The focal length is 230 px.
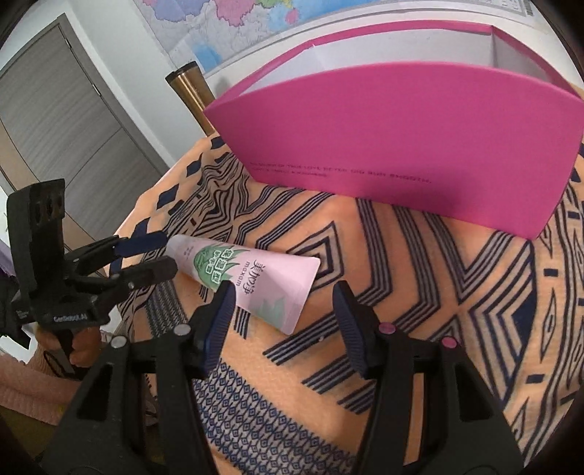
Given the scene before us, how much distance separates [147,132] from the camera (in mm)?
1133

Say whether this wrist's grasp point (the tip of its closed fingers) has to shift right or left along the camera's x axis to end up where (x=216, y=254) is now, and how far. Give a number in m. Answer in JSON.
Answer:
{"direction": "left", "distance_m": 0.052}

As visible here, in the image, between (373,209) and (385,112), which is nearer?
(385,112)

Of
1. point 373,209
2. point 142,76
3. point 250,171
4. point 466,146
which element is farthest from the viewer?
point 142,76

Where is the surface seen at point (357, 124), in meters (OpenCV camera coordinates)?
(0.043, -0.061, 0.116)

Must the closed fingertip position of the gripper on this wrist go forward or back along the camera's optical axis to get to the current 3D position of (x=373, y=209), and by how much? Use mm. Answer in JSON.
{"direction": "forward", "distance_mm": 31}

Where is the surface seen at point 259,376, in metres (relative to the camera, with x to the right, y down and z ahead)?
(-0.014, 0.091, 0.117)

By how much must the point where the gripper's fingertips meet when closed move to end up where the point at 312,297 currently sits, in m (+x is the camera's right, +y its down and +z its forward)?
(0.018, 0.007, 0.009)

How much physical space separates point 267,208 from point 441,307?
17.1cm

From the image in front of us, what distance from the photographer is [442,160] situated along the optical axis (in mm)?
98

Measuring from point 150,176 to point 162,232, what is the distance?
131.7cm

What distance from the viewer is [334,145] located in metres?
0.142

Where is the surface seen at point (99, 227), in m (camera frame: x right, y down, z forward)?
(-1.116, -0.015, 1.035)

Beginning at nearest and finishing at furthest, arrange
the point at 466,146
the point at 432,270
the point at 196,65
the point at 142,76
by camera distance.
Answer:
the point at 466,146
the point at 432,270
the point at 196,65
the point at 142,76

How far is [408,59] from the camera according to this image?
0.679 feet

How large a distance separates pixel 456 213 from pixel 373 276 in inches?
2.91

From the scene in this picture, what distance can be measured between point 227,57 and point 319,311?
592mm

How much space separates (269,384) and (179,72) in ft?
1.823

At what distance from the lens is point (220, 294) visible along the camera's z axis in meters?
0.100

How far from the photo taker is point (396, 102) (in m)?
0.088

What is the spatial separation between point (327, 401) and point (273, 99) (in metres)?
0.186

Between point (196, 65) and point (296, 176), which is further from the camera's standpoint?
point (196, 65)

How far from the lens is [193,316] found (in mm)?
83

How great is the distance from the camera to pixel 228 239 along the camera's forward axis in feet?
0.705

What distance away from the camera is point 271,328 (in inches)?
5.36

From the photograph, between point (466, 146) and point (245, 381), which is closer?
point (466, 146)

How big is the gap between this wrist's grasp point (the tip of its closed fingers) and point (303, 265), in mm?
23
